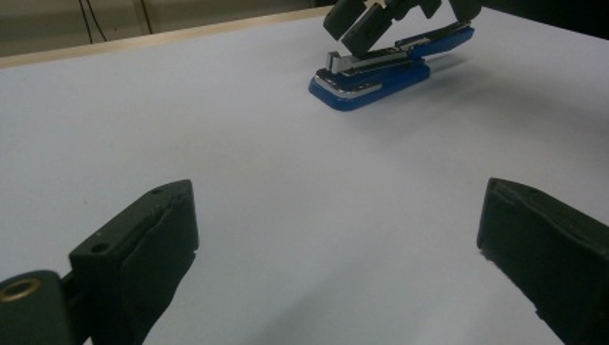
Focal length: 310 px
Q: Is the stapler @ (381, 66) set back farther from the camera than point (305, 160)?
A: yes
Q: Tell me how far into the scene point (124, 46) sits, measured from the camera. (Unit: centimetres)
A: The depth is 41.1 cm.
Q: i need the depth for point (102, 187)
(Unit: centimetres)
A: I'd say 19.8 cm.
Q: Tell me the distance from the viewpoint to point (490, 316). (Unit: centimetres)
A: The camera is 15.0 cm from point (490, 316).
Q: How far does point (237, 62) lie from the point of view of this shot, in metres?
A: 0.342 m from the camera.
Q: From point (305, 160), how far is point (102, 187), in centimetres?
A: I get 13.5 cm.
